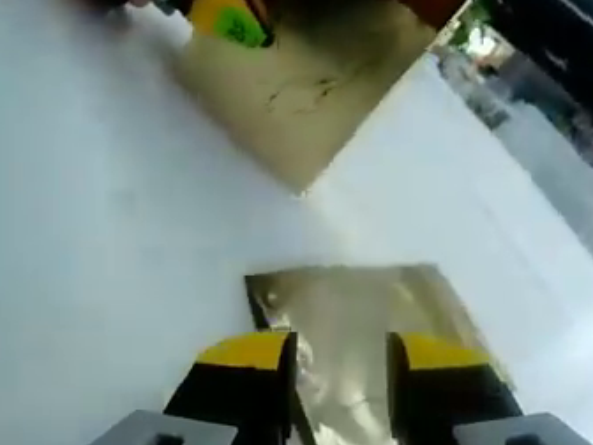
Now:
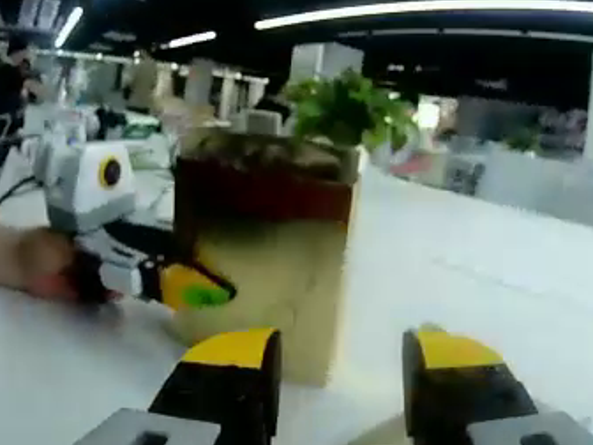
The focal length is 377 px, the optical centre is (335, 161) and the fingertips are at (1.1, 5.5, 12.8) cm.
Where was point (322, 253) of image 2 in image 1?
[390, 50]
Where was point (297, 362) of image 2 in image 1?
[284, 153]
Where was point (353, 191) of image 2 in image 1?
[461, 7]
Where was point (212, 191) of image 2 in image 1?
out of view
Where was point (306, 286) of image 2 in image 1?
[350, 73]
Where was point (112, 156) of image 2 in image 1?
out of view
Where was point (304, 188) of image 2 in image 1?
out of view
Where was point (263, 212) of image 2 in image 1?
out of view
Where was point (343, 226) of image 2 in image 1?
[428, 37]
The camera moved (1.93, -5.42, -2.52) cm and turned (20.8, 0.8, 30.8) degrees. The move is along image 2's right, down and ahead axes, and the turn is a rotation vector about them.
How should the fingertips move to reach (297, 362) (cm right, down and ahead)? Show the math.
Same point in image 1: (284, 153)
Lens distortion: too large to triangulate
Depth ≈ 23.6 cm
Right of the camera ≈ -2.7 cm
Down from the camera ≈ 14.2 cm
Offset = (right, down, depth) − fingertips = (-2.7, 14.2, 23.6) − (1.1, 5.5, 12.8) = (-3.8, 8.7, 10.8) cm
Between the fingers? no
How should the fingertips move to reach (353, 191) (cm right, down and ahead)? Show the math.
Same point in image 1: (461, 7)
Lens distortion: too large to triangulate
Depth ≈ 21.7 cm
Right of the camera = (x − centre x) × depth ÷ focal length = (353 − 335) × 21.7 ÷ 377 = 1.0 cm
Down from the camera = (y − centre y) × depth ÷ focal length = (191 − 161) × 21.7 ÷ 377 = 1.7 cm
Offset = (right, down, depth) − fingertips = (1.0, 1.7, 21.7) − (1.1, 5.5, 12.8) = (-0.1, -3.8, 8.9) cm
Between the fingers? no
